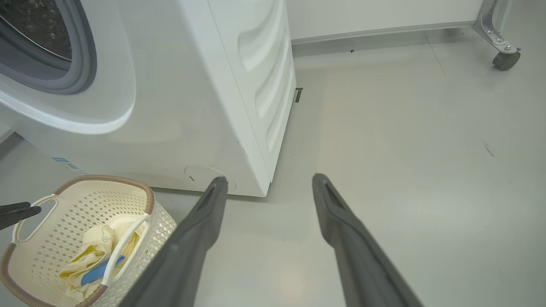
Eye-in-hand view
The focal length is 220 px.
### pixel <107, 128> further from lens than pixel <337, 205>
Yes

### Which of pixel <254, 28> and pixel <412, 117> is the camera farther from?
pixel <412, 117>

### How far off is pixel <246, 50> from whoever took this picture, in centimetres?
33.7

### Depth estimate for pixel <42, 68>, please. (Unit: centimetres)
35.6

